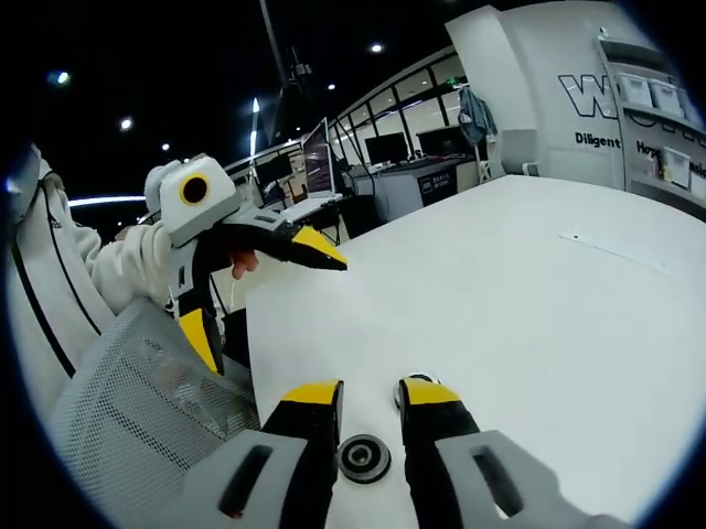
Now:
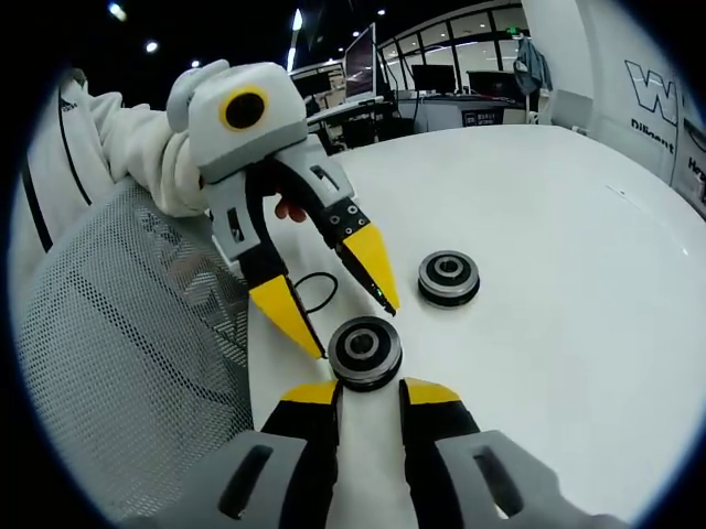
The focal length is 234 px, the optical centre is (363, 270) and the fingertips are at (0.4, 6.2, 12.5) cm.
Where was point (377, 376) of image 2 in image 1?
[372, 476]
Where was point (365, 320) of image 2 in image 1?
[359, 437]
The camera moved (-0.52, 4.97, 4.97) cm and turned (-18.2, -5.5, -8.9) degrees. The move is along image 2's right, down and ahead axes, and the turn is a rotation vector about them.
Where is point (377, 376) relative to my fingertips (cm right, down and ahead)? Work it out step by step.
In image 1: (372, 476)
Lens distortion: too large to triangulate
Estimated depth ≈ 11.2 cm
Right of the camera ≈ 0.7 cm
Down from the camera ≈ 5.5 cm
Offset = (right, down, depth) - fingertips = (0.7, 5.5, 11.2) - (0.4, 6.2, 12.5) = (0.3, -0.7, -1.3) cm
Between the fingers? yes
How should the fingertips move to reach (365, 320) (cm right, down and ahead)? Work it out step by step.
In image 1: (359, 437)
Lens distortion: too large to triangulate
Estimated depth ≈ 13.9 cm
Right of the camera = (x - centre x) × depth / focal length = (365 - 363) × 13.9 / 234 = 0.1 cm
Down from the camera = (y - centre y) × depth / focal length = (320 - 270) × 13.9 / 234 = 3.0 cm
Offset = (right, down, depth) - fingertips = (0.1, 3.0, 13.9) - (0.4, 6.2, 12.5) = (-0.3, -3.2, 1.4) cm
Between the fingers? no
